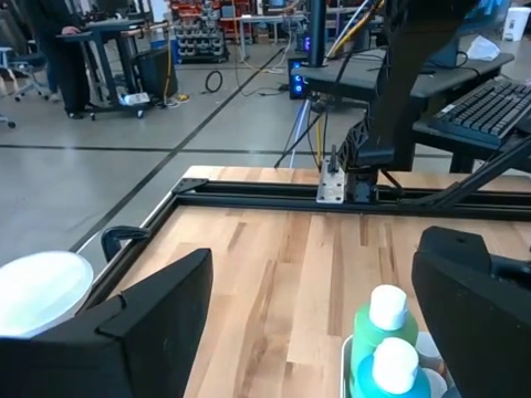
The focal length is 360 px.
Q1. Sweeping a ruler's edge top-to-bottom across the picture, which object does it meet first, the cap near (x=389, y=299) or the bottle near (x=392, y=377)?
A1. The cap

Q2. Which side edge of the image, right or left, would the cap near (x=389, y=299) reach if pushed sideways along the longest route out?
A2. Left

